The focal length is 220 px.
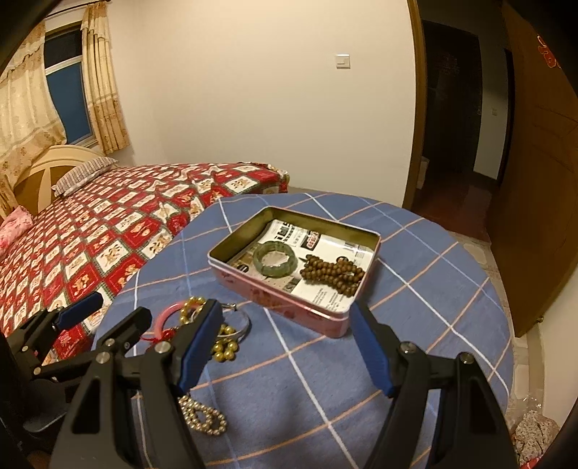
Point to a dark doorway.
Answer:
(452, 108)

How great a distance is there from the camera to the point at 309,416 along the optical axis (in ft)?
0.519

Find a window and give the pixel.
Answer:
(69, 108)

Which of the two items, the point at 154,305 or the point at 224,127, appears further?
the point at 224,127

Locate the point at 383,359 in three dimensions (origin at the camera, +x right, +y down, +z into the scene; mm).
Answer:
(39, 43, 70)

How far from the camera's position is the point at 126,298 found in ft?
0.894

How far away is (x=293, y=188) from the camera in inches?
65.82

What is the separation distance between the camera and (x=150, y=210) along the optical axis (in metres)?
0.493

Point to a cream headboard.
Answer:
(54, 162)

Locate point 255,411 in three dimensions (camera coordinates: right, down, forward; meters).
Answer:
(-0.025, 0.156, 0.166)

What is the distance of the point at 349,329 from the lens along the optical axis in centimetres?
22.9

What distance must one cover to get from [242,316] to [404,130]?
1343 millimetres

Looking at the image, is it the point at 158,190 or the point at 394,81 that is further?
the point at 394,81

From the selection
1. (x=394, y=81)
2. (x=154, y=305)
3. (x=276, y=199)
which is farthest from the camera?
(x=394, y=81)

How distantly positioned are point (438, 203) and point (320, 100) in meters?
1.359

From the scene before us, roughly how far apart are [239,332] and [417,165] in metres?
1.397

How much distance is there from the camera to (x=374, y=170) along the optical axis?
129.7 centimetres

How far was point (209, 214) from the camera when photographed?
17.18 inches

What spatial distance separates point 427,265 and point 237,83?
167.3 centimetres

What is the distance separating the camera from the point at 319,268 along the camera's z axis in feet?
0.916
